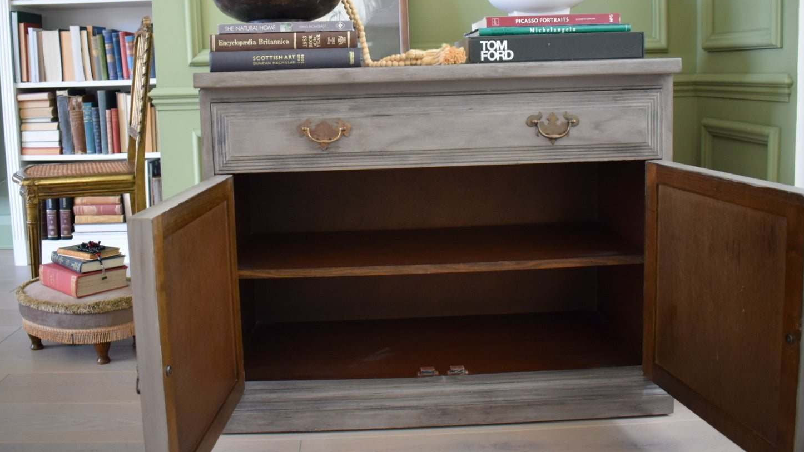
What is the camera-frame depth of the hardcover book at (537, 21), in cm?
124.4
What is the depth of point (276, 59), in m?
1.18
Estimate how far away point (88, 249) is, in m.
1.90
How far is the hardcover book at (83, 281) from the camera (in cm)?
184.4
